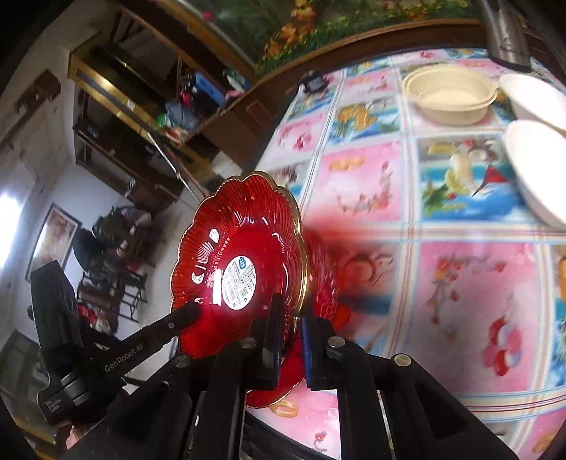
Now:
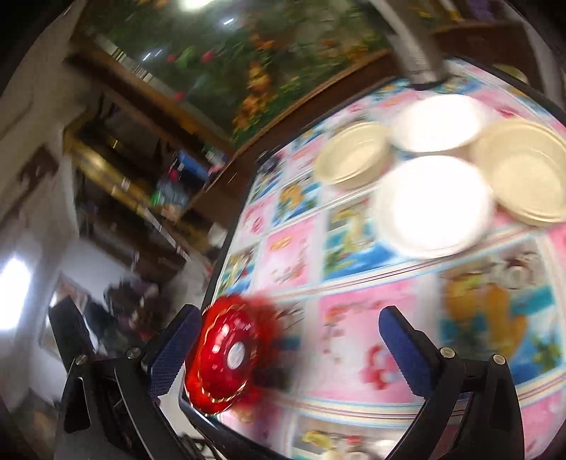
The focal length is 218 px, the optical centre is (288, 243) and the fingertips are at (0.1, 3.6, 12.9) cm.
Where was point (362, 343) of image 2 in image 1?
[484, 314]
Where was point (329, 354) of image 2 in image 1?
[439, 323]
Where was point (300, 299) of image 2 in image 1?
[389, 240]
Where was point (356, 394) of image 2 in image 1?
[476, 381]
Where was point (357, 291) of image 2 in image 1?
[473, 244]
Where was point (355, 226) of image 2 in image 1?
[460, 166]
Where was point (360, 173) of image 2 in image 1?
[464, 111]
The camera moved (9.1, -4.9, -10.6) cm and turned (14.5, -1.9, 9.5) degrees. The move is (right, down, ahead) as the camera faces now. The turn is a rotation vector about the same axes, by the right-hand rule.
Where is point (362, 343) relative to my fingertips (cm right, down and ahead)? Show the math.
Same point in image 1: (484, 314)
Lens distortion: too large to triangulate
Depth by eye ~ 20.0 cm
Right of the camera ~ 7.6 cm
Down from the camera ~ 10.4 cm
Offset = (right, down, depth) - fingertips = (7.6, 10.4, 20.0) - (0.1, 3.6, 12.9) = (7.5, 6.8, 7.1) cm
Between the fingers? no
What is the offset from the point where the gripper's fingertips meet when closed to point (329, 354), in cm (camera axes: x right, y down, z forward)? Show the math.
Same point in image 1: (439, 323)
Lens distortion: too large to triangulate
Depth by eye ~ 21.8 cm
Right of the camera ~ 4.5 cm
Down from the camera ~ 12.4 cm
Offset = (right, down, depth) - fingertips = (4.5, 12.4, 21.8) - (0.1, 3.6, 12.9) = (4.4, 8.8, 8.9) cm
Between the fingers? no
